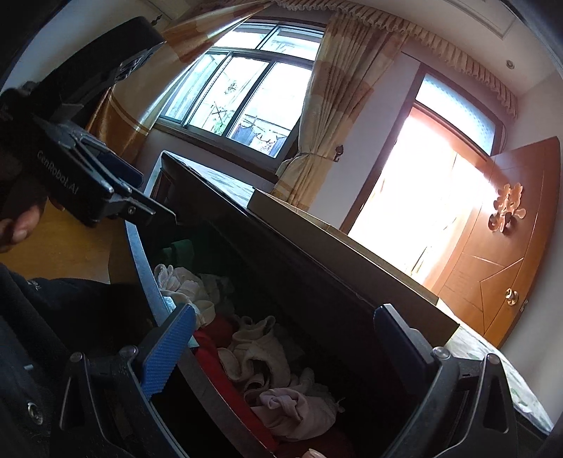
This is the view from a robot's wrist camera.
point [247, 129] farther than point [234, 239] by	48.3 in
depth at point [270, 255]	10.1 in
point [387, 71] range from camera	43.7 in
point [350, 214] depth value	52.1 in
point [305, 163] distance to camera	49.2 in
